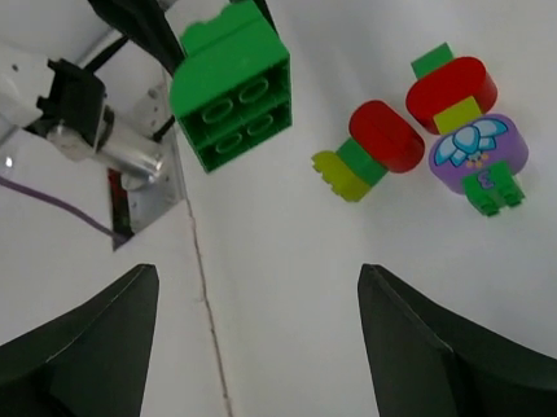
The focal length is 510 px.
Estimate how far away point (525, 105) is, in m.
0.376
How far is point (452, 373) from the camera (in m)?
0.080
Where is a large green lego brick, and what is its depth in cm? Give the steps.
Position in the image: (229, 87)
Endpoints: (174, 113), (286, 50)
Size in the image = √((286 − 174)² + (113 − 50)²) = 129 px
Actual size ≈ 4.6 cm
Depth = focal length × actual size ÷ size in the image = 510 × 4.6 ÷ 129 = 18.2 cm
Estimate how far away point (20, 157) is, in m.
0.913
